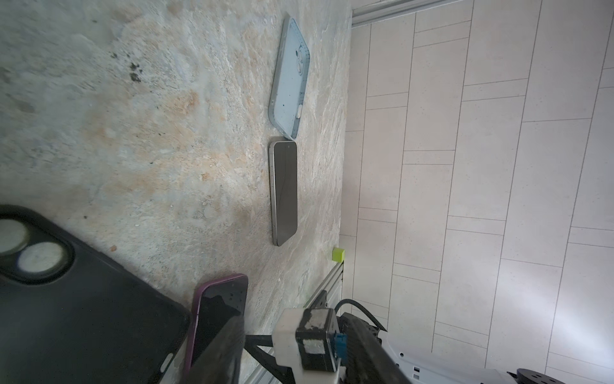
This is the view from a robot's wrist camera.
Identify the one closer to the camera: the spot at pixel column 266, row 228 or the spot at pixel column 380, row 227.
(1) the spot at pixel column 380, row 227 (2) the spot at pixel column 266, row 228
(2) the spot at pixel column 266, row 228

Which is at less depth: the spot at pixel column 521, row 64 or the spot at pixel column 321, row 326?
(1) the spot at pixel column 321, row 326 (2) the spot at pixel column 521, row 64
(1) the spot at pixel column 321, row 326

Between the spot at pixel column 380, row 227 and the spot at pixel column 321, row 326, how far is it?
(1) 160.3 cm (2) 99.6 cm (3) 61.8 cm (4) 38.4 cm
(3) 61.8 cm

camera to the spot at pixel column 410, row 212 distance pls
(1) 67.0 cm (2) 11.4 cm (3) 20.6 cm (4) 37.1 cm
(1) 67.0 cm

